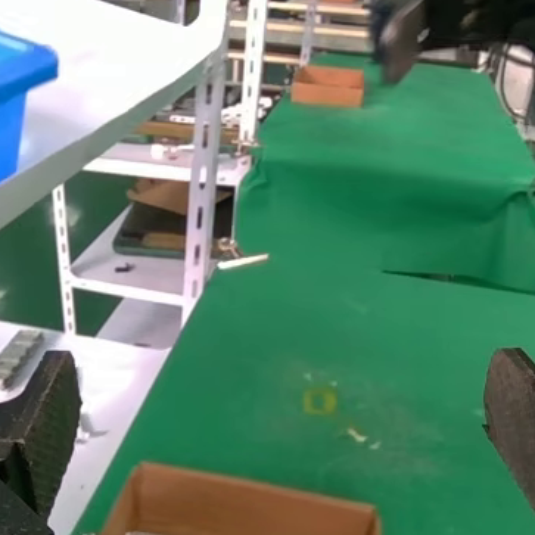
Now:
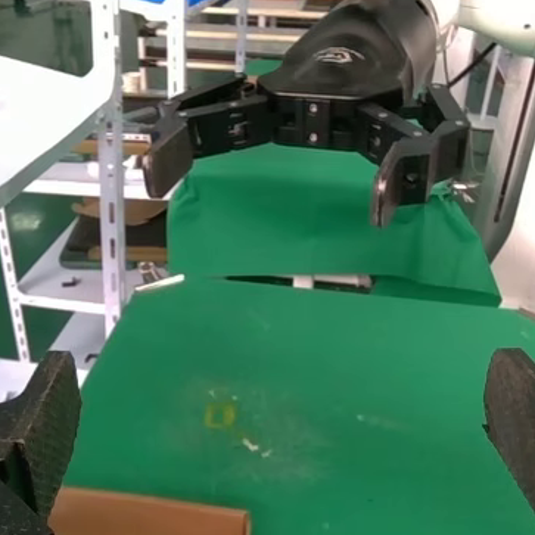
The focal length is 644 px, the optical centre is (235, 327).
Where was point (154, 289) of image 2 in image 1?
[236, 266]
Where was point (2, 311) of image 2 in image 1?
[54, 293]
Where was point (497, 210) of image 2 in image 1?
out of view
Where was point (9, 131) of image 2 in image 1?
[116, 69]
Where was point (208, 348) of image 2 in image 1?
[301, 330]
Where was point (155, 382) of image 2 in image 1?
[247, 361]
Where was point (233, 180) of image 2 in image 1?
[307, 166]
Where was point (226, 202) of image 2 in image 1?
[297, 189]
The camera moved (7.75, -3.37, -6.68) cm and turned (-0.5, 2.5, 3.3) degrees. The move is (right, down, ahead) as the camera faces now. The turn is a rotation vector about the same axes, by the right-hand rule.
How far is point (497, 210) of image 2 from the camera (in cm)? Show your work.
Same point in image 1: out of view, so can't triangulate
Estimated depth ≈ 190.3 cm
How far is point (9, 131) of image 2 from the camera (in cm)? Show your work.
Same point in image 1: (116, 69)
Lens distortion: small
Corrected for the turn = (116, 69) rotated by (0.5, -2.5, -3.3) degrees = (71, 68)
Disparity in y = 68 − 131 = -63 px
Pixels from centre = 68 − 327 = -259 px
Depth = (focal length × move down − pixels from centre × move ahead) ÷ disparity = (644 × (-3.37) − (-259) × (-6.68)) ÷ (-63) = (-2170.28 − 1730.12) ÷ (-63) = -3900.4 ÷ (-63) = 61.9 cm
